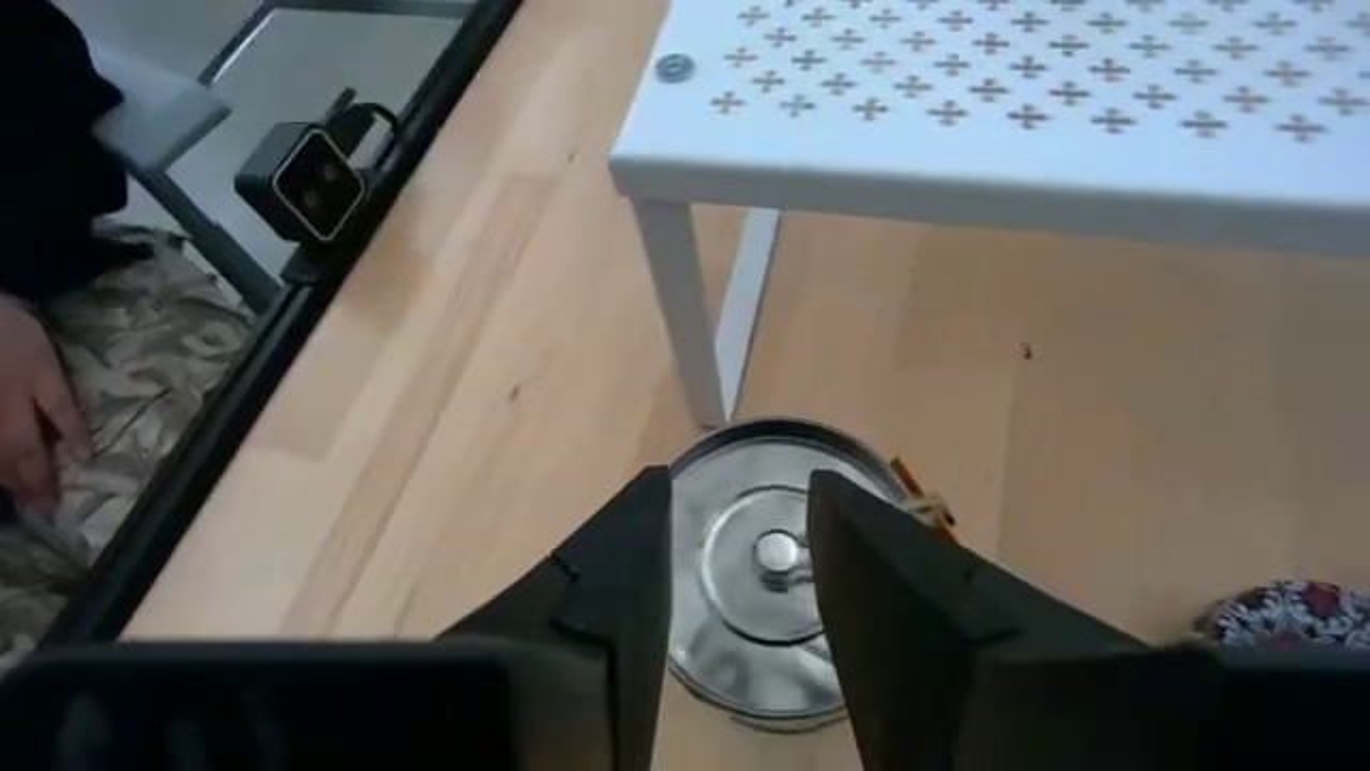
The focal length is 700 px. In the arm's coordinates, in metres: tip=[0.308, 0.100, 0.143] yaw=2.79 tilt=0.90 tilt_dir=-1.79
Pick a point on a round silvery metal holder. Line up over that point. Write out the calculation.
Round silvery metal holder: at (771, 566)
Where the gripper would land: (772, 605)
Offset right in the picture ≈ 0.000 m
Offset up in the picture ≈ 0.009 m
Picture right, in the arm's axes = (cos(yaw), sin(yaw)) = (cos(2.79), sin(2.79)) = (-0.939, 0.344)
Picture up, in the arm's axes = (-sin(yaw), cos(yaw)) = (-0.344, -0.939)
Move = offset right × picture right + offset up × picture up = 0.000 × (-0.939, 0.344) + 0.009 × (-0.344, -0.939) = (-0.003, -0.008) m
Target = tip + move = (0.308, 0.100) + (-0.003, -0.008) = (0.305, 0.092) m
Distance to move = √((-0.003)² + (-0.008)²) = 0.009 m
Lined up to begin with (within 0.02 m)? 0.009 < 0.02, so yes
